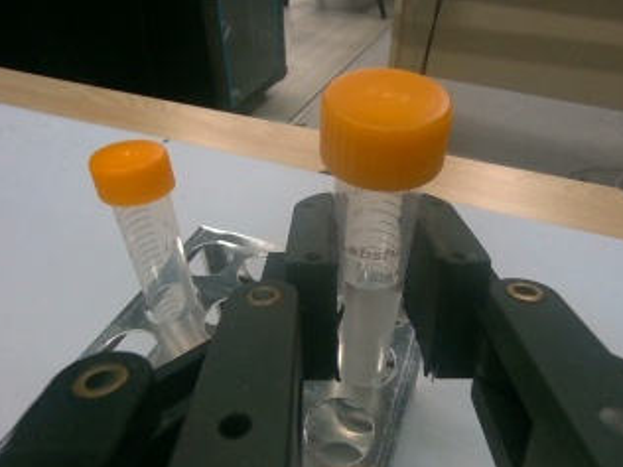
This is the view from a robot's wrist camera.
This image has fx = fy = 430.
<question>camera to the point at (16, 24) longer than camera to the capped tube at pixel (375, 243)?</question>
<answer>yes</answer>
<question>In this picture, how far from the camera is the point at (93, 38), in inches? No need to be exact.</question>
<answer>52 in, roughly.</answer>
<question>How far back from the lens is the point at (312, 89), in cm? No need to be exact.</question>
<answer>215 cm from the camera.</answer>
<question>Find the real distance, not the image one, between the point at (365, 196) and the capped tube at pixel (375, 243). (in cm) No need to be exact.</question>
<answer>Around 1 cm.</answer>
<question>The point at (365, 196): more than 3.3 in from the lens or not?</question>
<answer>no</answer>
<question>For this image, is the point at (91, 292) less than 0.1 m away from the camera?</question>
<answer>no</answer>
